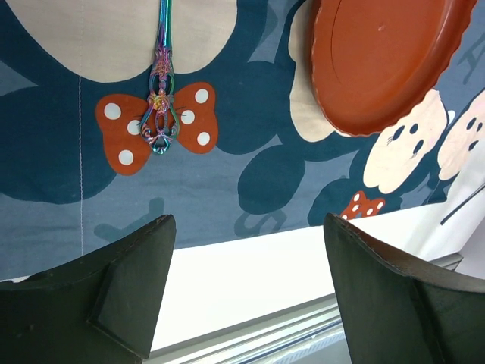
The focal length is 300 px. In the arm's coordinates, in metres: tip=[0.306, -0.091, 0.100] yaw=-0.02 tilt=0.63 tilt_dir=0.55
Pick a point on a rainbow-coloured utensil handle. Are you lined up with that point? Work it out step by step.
Rainbow-coloured utensil handle: pixel (161, 83)
Spot straight below the gripper: (188, 156)
Gap right in the image: about -0.012 m
Gap up in the image: about 0.053 m
Image right, in the arm's axes = (cos(yaw), sin(yaw)) = (cos(-0.02), sin(-0.02)) = (1.000, -0.020)
Image up, in the arm's axes = (-sin(yaw), cos(yaw)) = (0.020, 1.000)
Move = gap right * image right + gap up * image up = -0.012 * (1.000, -0.020) + 0.053 * (0.020, 1.000) = (-0.011, 0.053) m
Target = tip + move = (0.306, -0.091) + (-0.011, 0.053) = (0.295, -0.038) m
Length of the move = sqrt((-0.011)^2 + 0.053^2) = 0.054 m
Lined up (within 0.02 m)? 0.054 >= 0.02, so no
